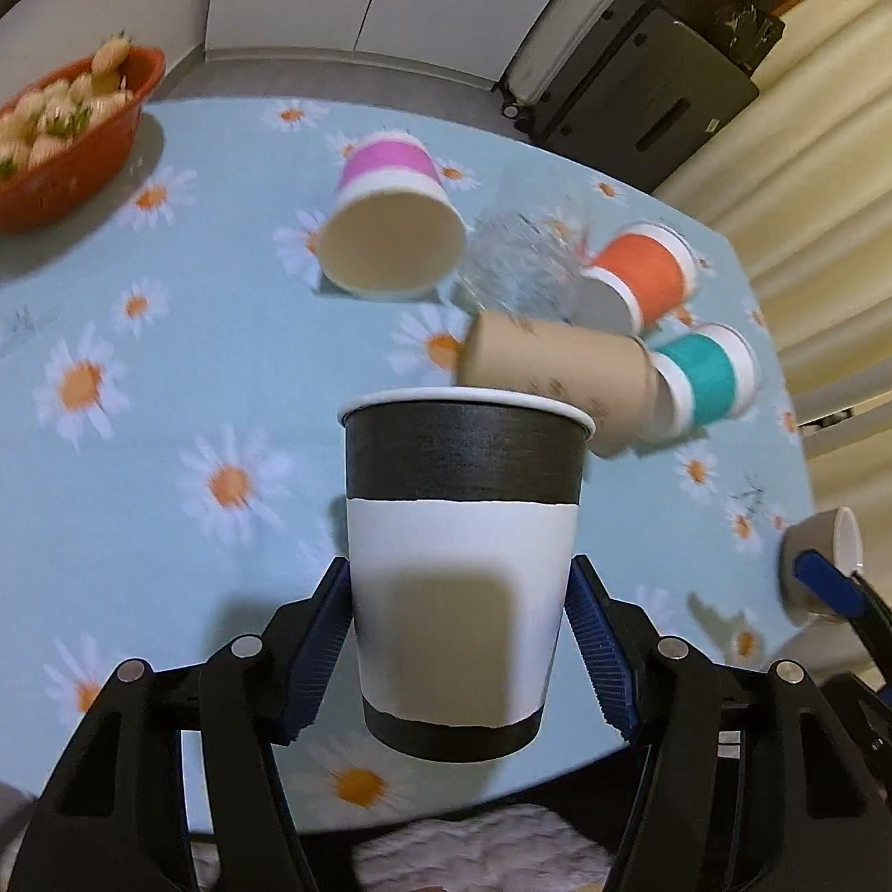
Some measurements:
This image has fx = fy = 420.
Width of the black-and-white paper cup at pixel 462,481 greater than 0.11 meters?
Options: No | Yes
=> No
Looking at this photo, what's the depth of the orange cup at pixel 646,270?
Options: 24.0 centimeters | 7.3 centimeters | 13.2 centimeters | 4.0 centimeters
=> 24.0 centimeters
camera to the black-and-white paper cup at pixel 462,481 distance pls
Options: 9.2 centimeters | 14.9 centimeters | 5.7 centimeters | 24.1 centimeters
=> 9.2 centimeters
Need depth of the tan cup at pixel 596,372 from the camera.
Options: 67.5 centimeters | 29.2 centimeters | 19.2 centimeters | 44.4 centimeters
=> 19.2 centimeters
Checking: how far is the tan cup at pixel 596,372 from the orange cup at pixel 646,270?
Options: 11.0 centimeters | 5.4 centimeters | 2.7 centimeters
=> 11.0 centimeters
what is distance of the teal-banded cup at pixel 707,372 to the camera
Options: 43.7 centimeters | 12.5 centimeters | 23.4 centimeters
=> 23.4 centimeters
